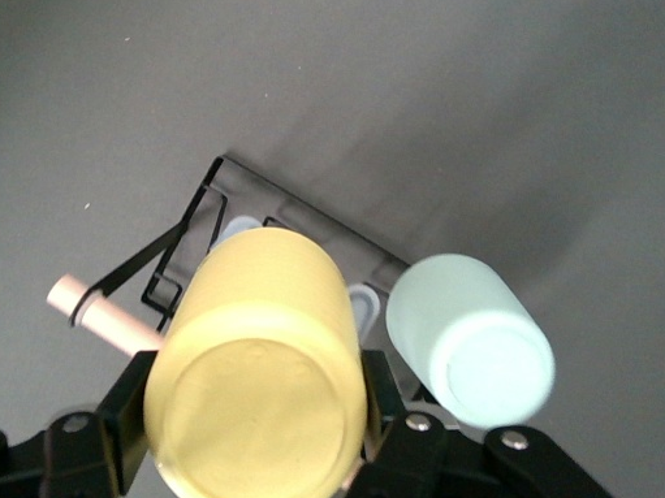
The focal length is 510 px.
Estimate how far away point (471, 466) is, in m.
0.10
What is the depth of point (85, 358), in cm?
40.6
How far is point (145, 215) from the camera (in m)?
0.39
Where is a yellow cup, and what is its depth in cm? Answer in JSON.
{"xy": [255, 399], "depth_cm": 12.8}
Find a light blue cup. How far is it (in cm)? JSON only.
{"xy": [460, 328], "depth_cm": 22.9}
